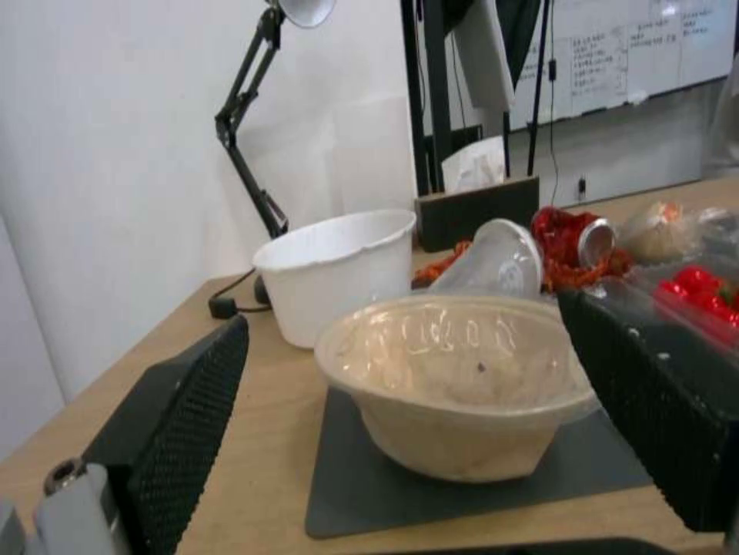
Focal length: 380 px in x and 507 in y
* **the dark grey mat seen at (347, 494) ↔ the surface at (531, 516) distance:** 119 mm
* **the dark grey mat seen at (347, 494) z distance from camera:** 263 mm
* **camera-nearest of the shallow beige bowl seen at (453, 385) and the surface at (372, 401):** The surface at (372, 401)
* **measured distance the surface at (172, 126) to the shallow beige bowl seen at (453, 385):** 744 mm
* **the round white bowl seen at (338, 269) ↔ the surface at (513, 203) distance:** 431 mm
